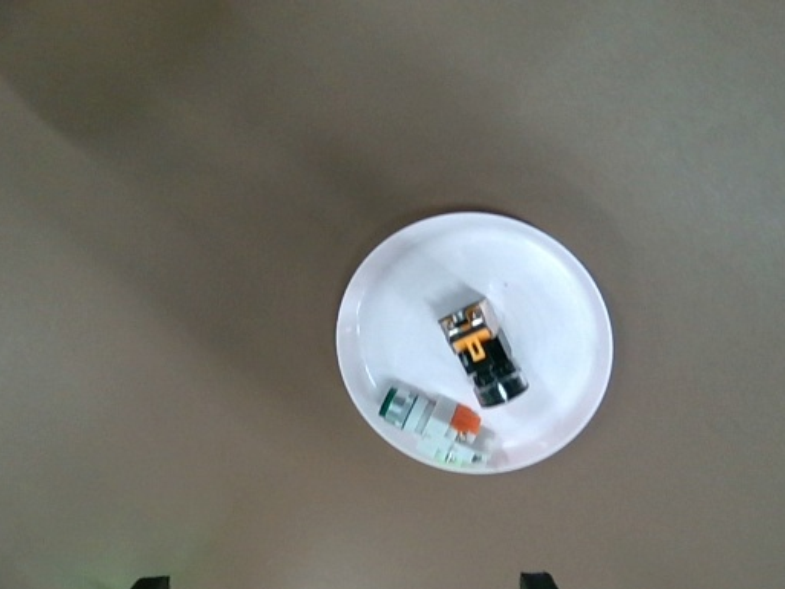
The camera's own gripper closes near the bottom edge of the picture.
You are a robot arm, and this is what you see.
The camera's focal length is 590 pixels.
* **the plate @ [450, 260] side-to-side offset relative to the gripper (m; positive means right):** 0.06
